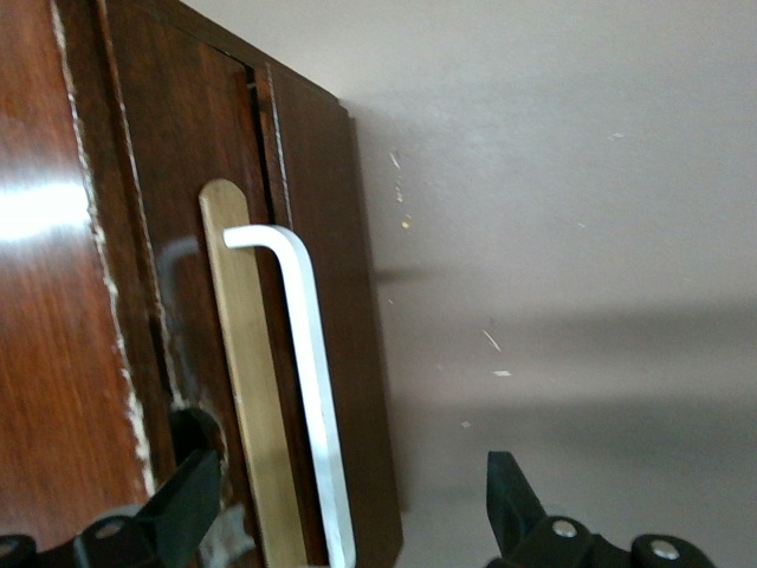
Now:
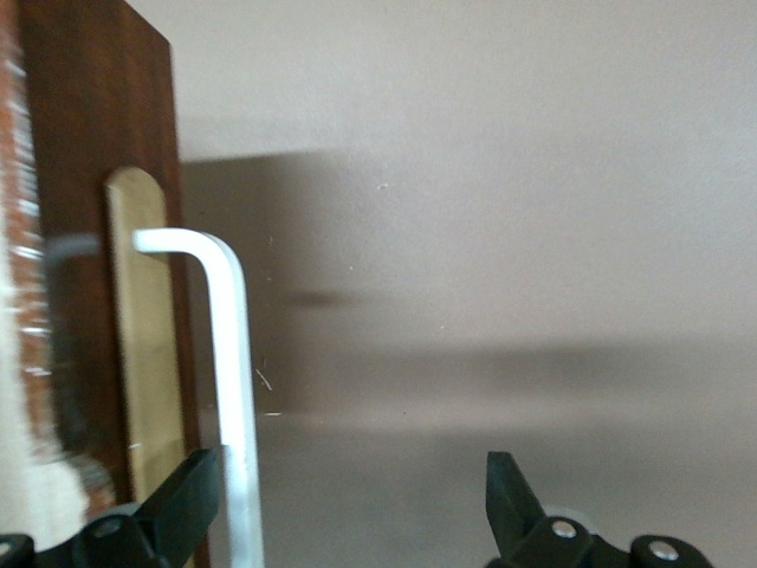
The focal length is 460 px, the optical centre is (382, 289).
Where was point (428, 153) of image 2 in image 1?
[673, 91]
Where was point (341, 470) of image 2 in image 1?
[576, 426]
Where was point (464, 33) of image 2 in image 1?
out of view
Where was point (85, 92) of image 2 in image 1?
moved
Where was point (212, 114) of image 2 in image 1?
[431, 82]
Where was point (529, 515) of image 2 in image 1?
on the gripper
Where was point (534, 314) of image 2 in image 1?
out of view
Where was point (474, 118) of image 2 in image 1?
[734, 42]
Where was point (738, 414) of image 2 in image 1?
out of view
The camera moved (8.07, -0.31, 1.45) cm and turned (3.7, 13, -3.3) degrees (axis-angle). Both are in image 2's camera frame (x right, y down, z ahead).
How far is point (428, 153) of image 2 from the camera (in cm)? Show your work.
Same point in image 1: (673, 91)
Lens distortion: small
Without the rotation = (673, 91) rotated by (-3.7, -13, 3.3) degrees = (547, 156)
Parallax in x = 547 - 428 = 119 px
Pixels from centre = 547 - 382 = 165 px
Depth = (focal length * move right - pixels from centre * move ahead) / parallax = (460 * 8.07 - 165 * 1.45) / 119 = (3712.2 - 239.25) / 119 = 3472.95 / 119 = 29.2 cm
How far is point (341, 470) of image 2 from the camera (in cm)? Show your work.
Same point in image 1: (576, 426)
Lens distortion: small
Without the rotation = (576, 426) rotated by (-3.7, -13, 3.3) degrees = (456, 457)
Parallax in x = 456 - 341 = 115 px
Pixels from centre = 456 - 382 = 74 px
Depth = (focal length * move right - pixels from centre * move ahead) / parallax = (460 * 8.07 - 74 * 1.45) / 115 = (3712.2 - 107.3) / 115 = 3604.9 / 115 = 31.3 cm
